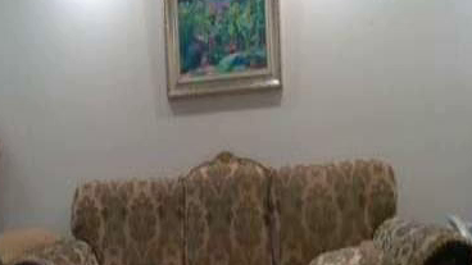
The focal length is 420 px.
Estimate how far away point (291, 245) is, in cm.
249.7
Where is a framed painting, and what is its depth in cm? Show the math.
Pixel: (221, 8)
Opposite edges: (166, 32), (279, 26)
Size in pixels = sqrt((279 - 166)**2 + (32 - 26)**2) = 113 px
Real size ~ 77.8 cm
Depth = focal length * real size / size in pixels = 420 * 77.8 / 113 = 289.2 cm
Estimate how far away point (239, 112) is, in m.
2.894
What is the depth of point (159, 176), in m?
2.960
